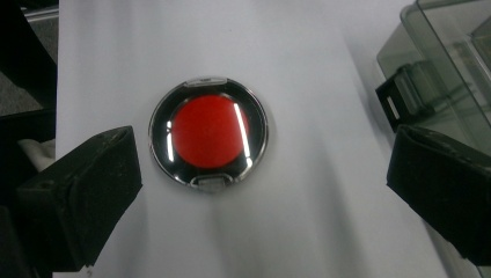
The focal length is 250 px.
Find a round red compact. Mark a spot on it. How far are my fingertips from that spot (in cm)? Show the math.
Where the fingertips would meet: pixel (265, 153), depth ~ 11.2 cm
Round red compact: pixel (209, 130), depth ~ 12.9 cm
Ahead = object depth - fingertip depth = 12.9 - 11.2 = 1.7 cm
Right of the fingertips ~ -2.7 cm
Down from the fingertips ~ -1.1 cm
Distance = sqrt(ahead**2 + right**2 + down**2) = sqrt(1.7**2 + (-2.7)**2 + (-1.1)**2) = 3.4 cm
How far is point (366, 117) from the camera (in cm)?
13.9
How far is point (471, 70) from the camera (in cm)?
14.9
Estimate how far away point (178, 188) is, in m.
0.126
